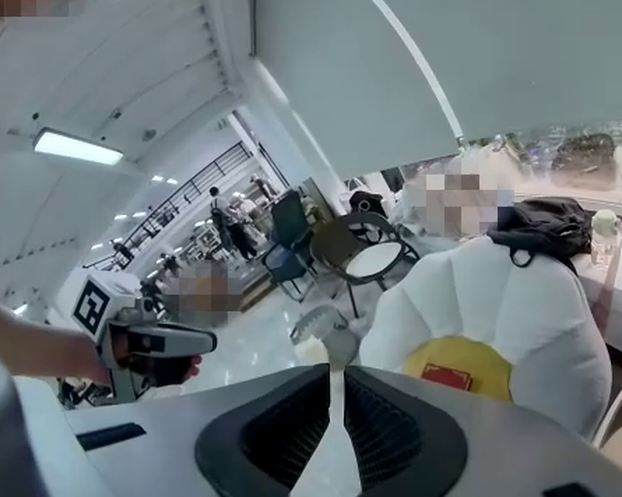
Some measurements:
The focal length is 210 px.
Does the surface at (336, 282) appear deeper in the image than the surface at (399, 233)? Return a boolean. True
From where this photo was taken, how far away is the surface at (330, 130), in meters? Digits only. 1.77
For the surface at (274, 74) and the surface at (495, 288), whose distance to the camera is larger? surface at (274, 74)
